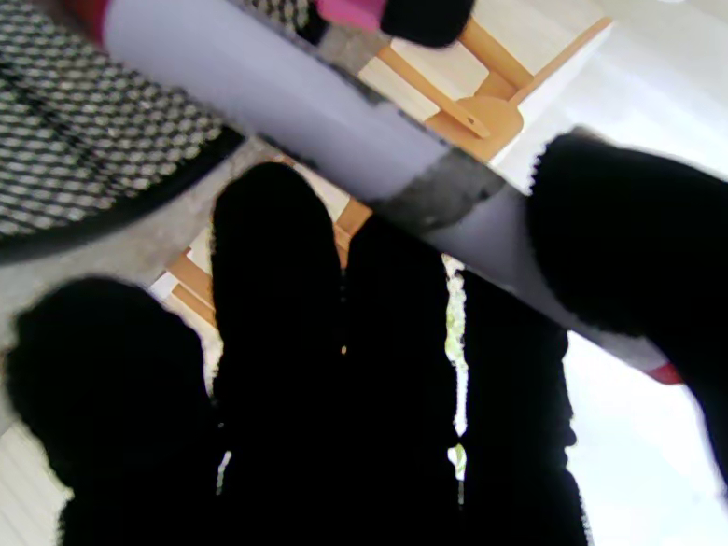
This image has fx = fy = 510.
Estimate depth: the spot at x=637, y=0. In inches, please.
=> 13.2 inches
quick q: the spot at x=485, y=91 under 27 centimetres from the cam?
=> No
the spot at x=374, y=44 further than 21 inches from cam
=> No
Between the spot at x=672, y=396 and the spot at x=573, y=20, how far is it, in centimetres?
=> 25.9 centimetres
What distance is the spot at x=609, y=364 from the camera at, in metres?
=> 0.291 metres
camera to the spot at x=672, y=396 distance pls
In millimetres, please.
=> 279 millimetres
